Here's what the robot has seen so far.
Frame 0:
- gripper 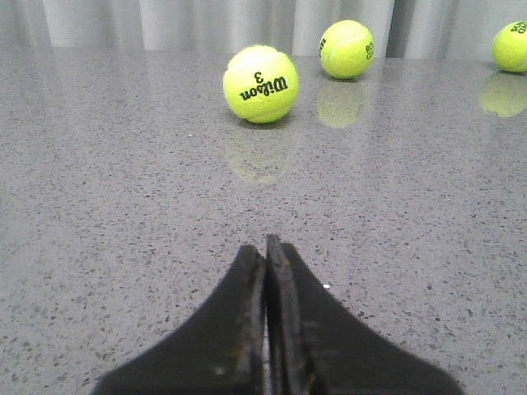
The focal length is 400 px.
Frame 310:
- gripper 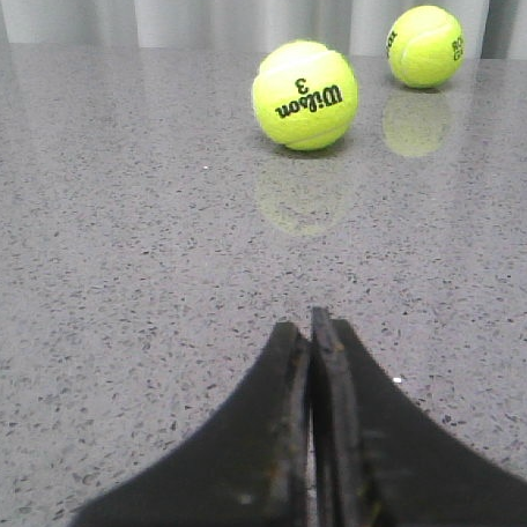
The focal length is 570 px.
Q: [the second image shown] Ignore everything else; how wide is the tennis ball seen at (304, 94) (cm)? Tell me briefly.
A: It measures about 6.6 centimetres.
